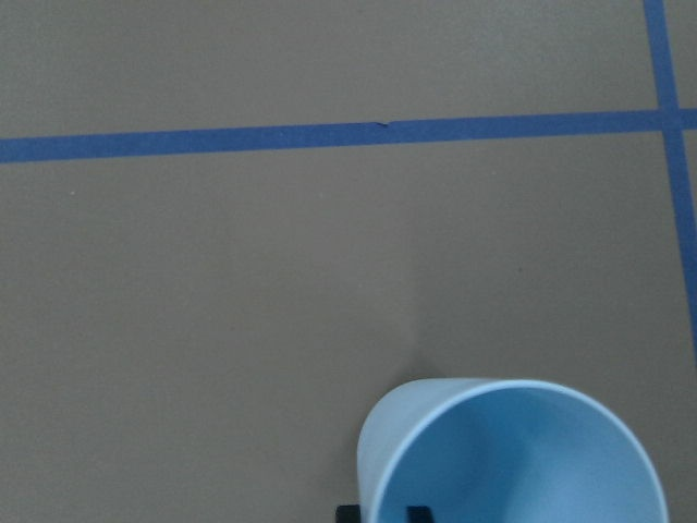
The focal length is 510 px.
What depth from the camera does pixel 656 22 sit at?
24.1 centimetres

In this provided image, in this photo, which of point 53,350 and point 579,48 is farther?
point 579,48

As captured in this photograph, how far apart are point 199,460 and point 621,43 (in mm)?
266

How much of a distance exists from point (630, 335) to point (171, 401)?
200 mm

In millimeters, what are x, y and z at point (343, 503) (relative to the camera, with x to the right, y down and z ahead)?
(-2, 99, 207)

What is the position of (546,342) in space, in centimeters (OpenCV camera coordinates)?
(8.7, 3.5, 22.1)

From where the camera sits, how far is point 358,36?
8.95 inches

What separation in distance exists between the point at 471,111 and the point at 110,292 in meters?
0.17

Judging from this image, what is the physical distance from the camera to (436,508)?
209 mm

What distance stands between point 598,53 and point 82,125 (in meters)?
0.23

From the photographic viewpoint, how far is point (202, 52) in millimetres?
220

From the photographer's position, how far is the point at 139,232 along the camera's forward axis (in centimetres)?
21.1

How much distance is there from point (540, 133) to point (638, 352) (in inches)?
4.23

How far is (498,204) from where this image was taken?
225 mm

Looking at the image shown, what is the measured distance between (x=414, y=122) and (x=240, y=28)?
0.286 ft

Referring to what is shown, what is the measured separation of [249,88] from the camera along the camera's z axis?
221 millimetres

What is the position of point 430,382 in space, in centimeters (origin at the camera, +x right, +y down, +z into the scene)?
(3.3, 4.8, 20.4)

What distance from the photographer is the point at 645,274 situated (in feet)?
0.75

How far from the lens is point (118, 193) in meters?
0.21

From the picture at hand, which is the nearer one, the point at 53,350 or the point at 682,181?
the point at 53,350
